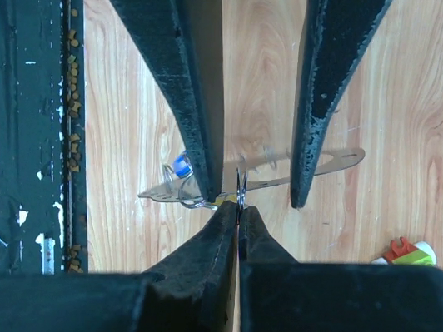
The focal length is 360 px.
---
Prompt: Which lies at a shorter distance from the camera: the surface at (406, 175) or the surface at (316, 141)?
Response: the surface at (316, 141)

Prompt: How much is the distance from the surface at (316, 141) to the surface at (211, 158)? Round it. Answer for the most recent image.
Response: 0.03 m

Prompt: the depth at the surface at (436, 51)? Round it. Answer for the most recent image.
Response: 0.35 m

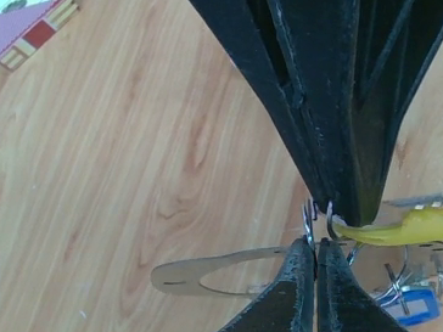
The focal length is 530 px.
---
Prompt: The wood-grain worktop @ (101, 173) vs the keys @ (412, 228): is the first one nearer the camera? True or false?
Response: false

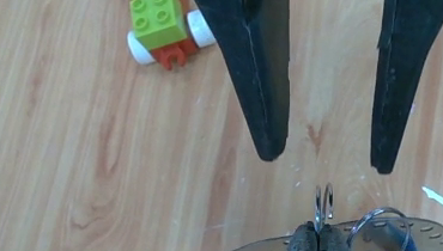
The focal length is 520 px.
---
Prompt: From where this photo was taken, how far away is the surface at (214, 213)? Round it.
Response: 0.37 m

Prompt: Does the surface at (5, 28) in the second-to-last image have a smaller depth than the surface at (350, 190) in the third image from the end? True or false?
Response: false

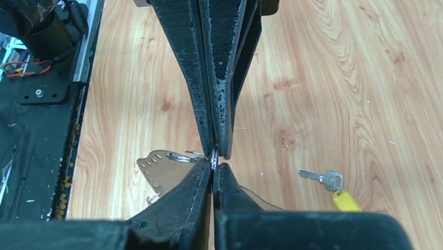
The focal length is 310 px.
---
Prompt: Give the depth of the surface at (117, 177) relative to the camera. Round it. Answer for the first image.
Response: 0.36 m

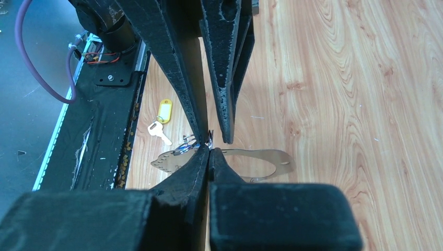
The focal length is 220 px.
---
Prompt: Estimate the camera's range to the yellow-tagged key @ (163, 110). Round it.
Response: 0.40 m

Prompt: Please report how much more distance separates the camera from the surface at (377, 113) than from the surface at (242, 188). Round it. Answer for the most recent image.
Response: 0.35 m

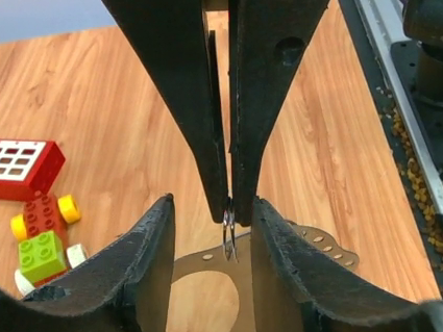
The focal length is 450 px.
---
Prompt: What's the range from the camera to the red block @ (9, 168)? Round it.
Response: 0.48 m

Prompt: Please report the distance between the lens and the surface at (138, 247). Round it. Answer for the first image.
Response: 0.37 m

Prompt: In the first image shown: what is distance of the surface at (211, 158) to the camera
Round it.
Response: 0.11 m

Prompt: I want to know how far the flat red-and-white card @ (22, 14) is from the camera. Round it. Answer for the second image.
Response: 0.54 m

